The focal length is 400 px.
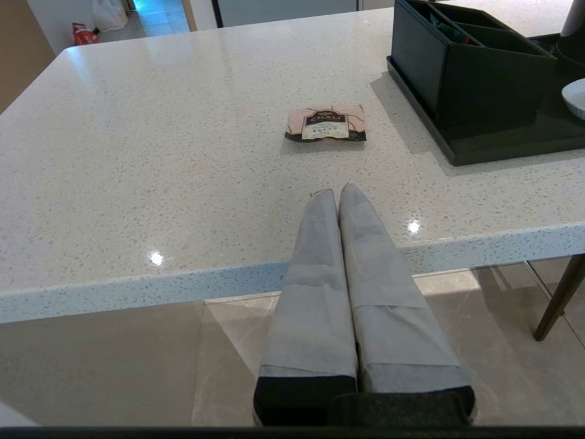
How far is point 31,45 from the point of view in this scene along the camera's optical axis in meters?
2.54

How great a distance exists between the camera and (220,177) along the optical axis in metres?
0.41

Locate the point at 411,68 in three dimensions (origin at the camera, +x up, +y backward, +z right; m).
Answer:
(0.178, -0.466, 0.140)

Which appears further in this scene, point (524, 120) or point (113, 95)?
point (113, 95)

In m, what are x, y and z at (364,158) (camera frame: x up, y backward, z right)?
(0.062, -0.404, 0.073)

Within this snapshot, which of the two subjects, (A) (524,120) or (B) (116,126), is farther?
(B) (116,126)

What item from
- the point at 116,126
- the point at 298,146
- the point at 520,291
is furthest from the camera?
the point at 520,291

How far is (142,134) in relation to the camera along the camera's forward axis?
1.592ft

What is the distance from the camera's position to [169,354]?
38.90 inches

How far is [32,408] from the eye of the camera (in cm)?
50.4

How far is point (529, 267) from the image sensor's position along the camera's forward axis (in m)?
1.30

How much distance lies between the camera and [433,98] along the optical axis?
409 mm

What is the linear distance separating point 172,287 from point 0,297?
14.1cm

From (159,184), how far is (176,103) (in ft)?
0.59

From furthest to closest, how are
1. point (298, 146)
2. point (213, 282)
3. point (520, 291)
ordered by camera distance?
point (520, 291), point (298, 146), point (213, 282)

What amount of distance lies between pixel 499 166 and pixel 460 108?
0.07 meters

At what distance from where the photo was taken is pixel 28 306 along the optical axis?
0.33m

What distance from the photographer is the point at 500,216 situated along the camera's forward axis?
0.33 m

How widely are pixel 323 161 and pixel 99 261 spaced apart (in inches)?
8.98

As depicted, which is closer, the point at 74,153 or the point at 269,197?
the point at 269,197

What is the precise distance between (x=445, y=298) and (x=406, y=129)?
0.98 metres

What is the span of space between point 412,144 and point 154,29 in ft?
13.20

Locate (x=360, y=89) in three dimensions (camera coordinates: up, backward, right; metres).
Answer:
(0.170, -0.519, 0.089)
